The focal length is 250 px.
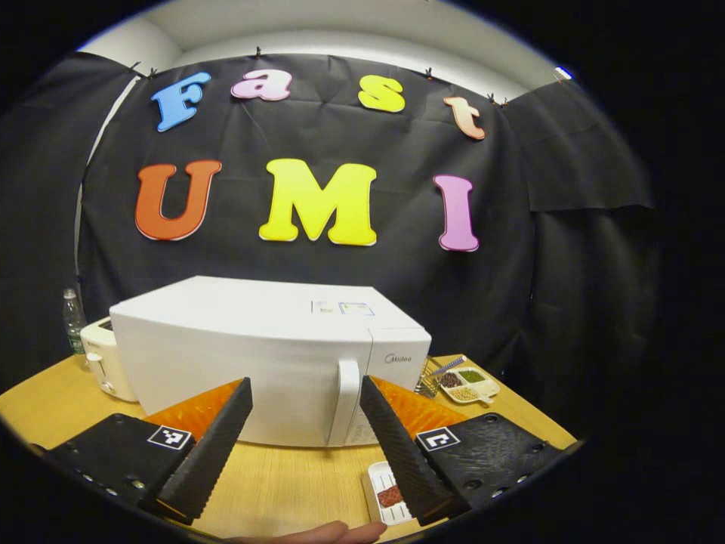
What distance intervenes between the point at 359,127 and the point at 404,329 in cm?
75.4

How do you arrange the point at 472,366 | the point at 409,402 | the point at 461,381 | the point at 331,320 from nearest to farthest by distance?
1. the point at 409,402
2. the point at 331,320
3. the point at 461,381
4. the point at 472,366

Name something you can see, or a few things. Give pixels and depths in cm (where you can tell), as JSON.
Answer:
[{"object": "wooden table", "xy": [285, 483]}, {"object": "white microwave", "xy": [254, 356], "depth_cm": 20.4}]

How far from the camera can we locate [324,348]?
8.60 inches

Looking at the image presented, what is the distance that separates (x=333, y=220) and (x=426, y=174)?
363 mm

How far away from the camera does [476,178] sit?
74.7cm

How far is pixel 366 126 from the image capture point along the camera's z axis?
687mm

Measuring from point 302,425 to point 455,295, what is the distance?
24.99 inches

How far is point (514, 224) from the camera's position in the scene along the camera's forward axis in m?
0.77

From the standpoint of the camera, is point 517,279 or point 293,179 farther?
point 517,279

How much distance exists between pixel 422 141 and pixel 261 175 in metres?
0.56

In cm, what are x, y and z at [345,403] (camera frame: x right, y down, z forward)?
(-1.0, 15.0, 21.0)

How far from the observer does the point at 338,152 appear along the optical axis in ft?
2.20

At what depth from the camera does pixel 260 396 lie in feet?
0.70

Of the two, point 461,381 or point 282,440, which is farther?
point 461,381

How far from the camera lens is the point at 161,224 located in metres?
0.51

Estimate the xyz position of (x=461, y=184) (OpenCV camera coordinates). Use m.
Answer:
(0.353, -0.332, 0.734)

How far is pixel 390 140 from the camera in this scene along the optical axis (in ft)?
2.34
